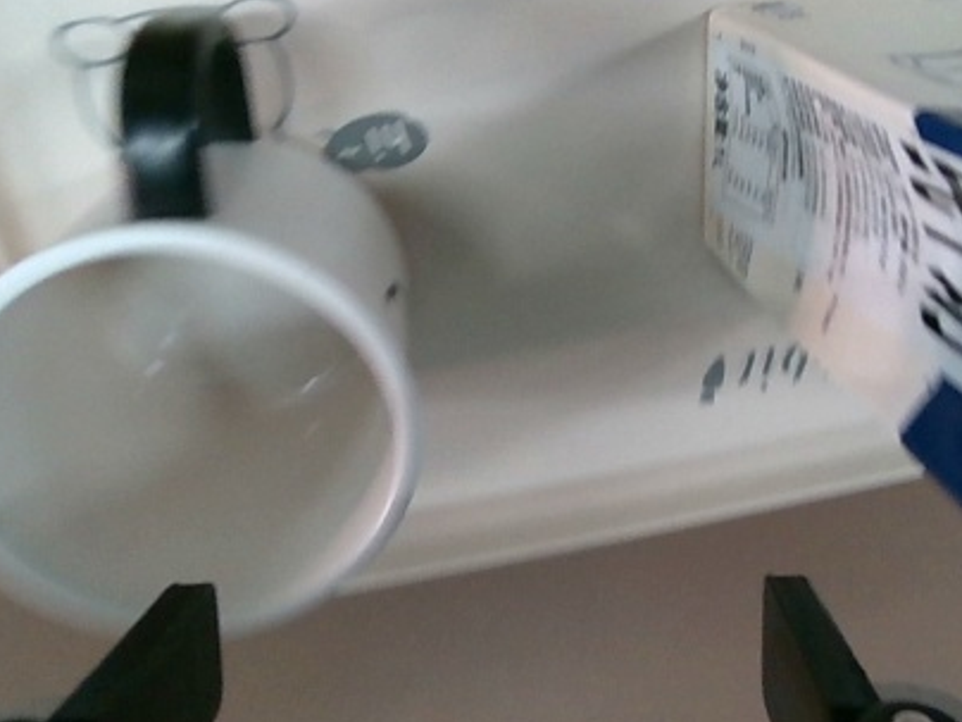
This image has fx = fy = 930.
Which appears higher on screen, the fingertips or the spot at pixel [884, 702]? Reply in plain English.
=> In the image, the fingertips appear higher than the spot at pixel [884, 702].
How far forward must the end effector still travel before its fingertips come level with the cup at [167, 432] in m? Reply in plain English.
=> Approximately 0.079 meters.
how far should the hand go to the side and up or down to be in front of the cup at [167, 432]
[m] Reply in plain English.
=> 0.092 meters left and 0.008 meters up in the gripper's frame.
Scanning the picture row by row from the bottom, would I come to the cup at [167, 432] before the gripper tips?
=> No.
